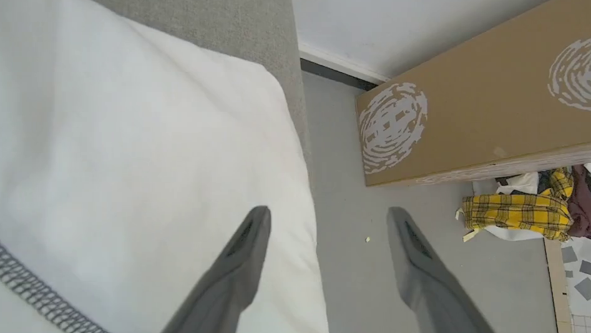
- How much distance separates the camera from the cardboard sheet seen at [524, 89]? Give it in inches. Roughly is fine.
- I'd estimate 17in.
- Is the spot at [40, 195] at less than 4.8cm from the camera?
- no
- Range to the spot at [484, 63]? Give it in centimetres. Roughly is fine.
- About 48cm from the camera.
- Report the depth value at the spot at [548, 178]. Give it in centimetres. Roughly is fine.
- The depth is 81cm.
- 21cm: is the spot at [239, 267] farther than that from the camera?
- no
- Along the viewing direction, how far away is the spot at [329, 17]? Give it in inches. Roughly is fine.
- I'd estimate 22in.
